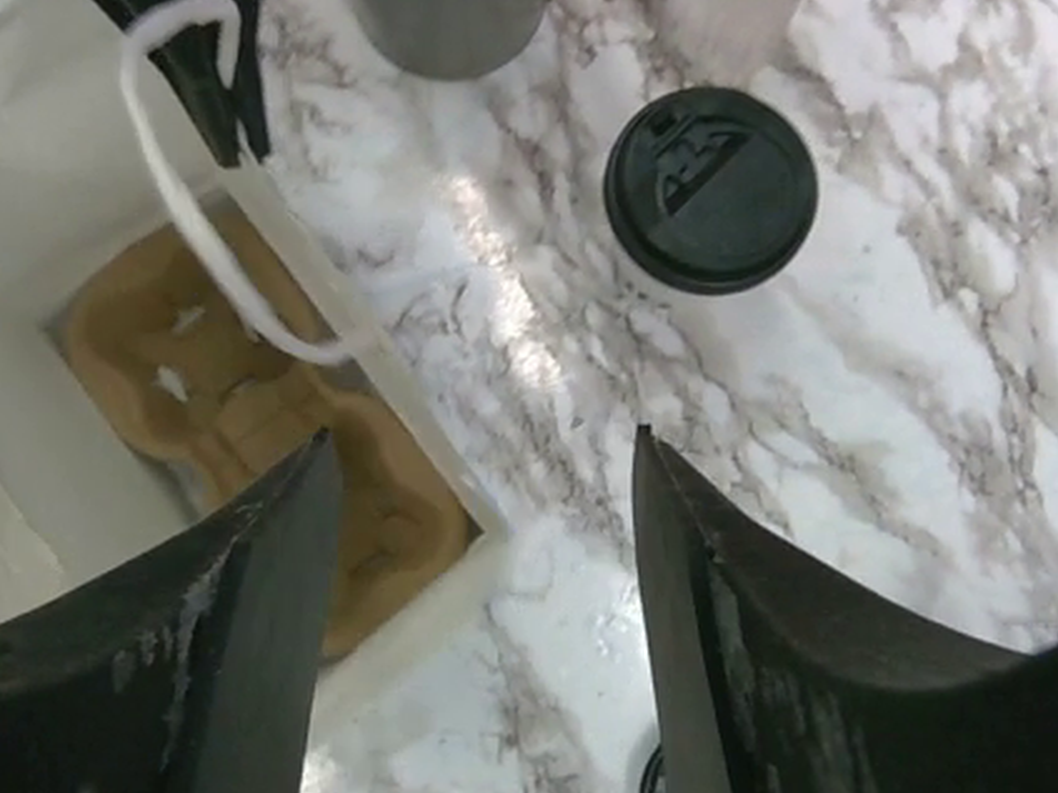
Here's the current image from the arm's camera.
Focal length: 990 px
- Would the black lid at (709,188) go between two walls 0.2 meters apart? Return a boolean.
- True
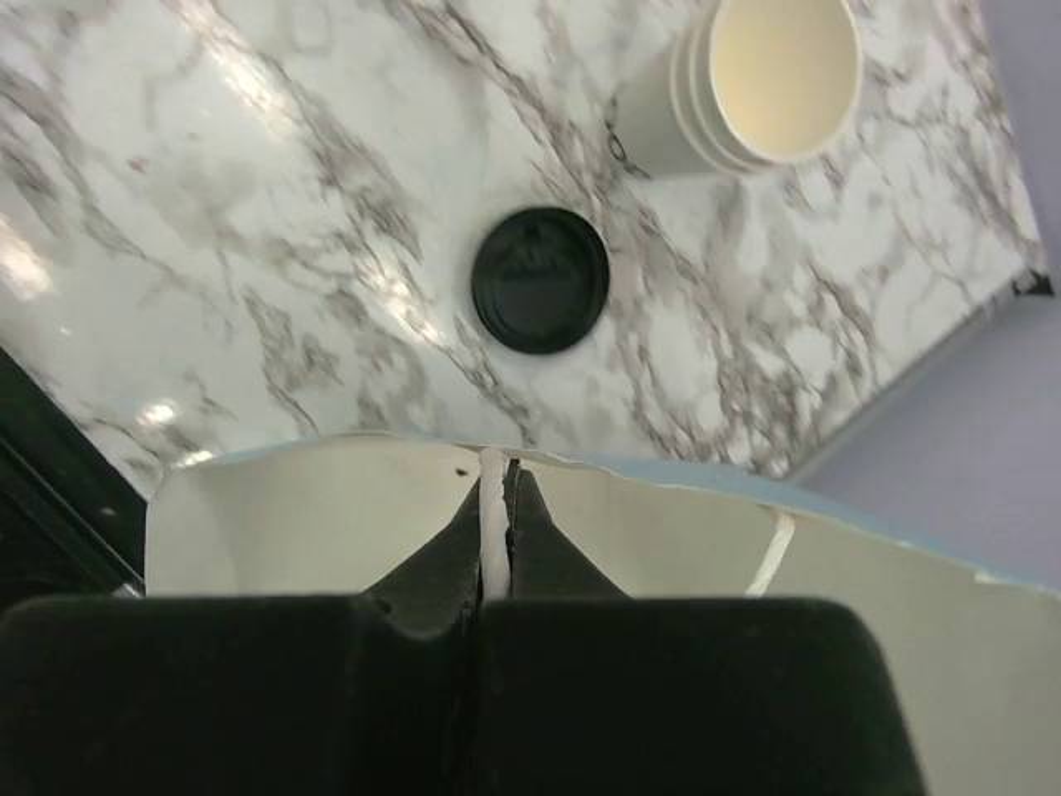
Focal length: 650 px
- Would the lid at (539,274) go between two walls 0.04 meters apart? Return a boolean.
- False
